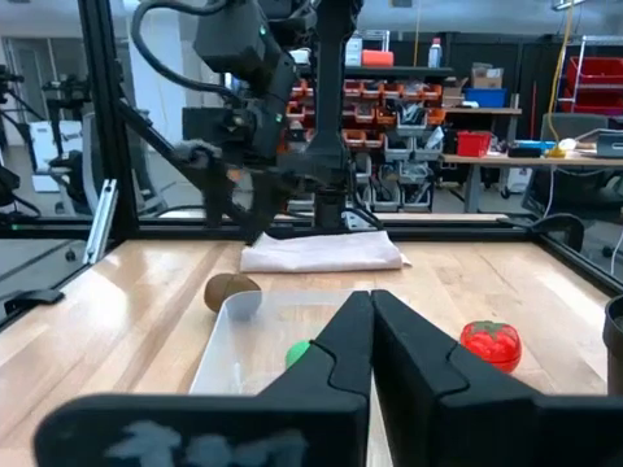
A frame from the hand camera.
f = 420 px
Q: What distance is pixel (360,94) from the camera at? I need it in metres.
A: Roughly 1.997 metres
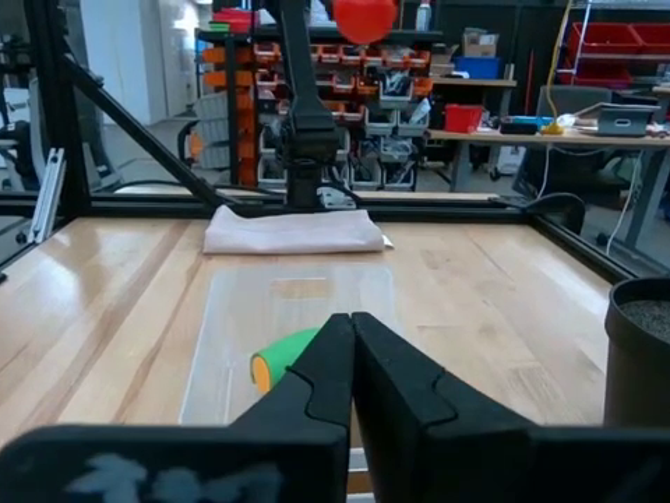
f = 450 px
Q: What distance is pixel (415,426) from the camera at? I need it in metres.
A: Roughly 0.061 metres
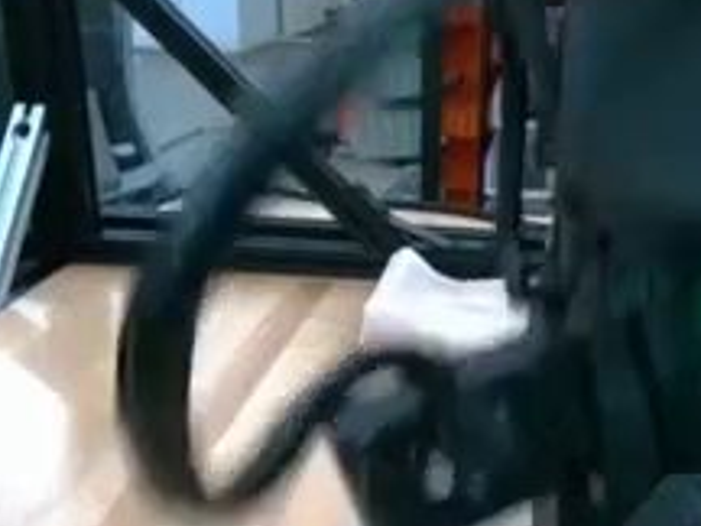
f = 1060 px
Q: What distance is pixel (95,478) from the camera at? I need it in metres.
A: Roughly 0.484 metres
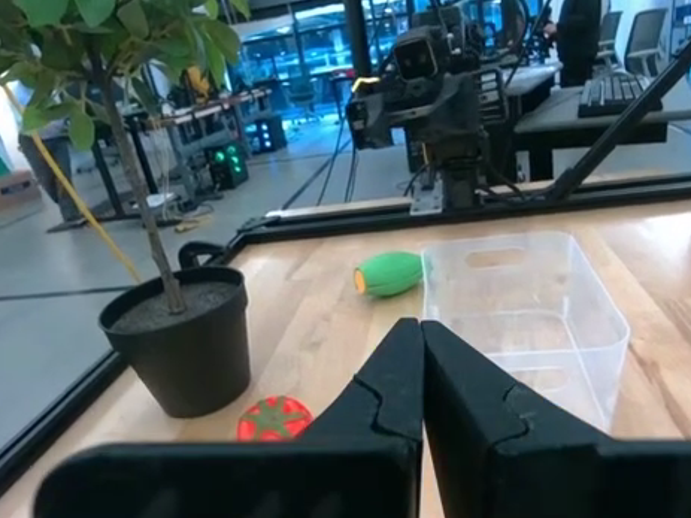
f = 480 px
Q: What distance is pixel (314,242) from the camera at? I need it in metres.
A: Roughly 0.781 metres
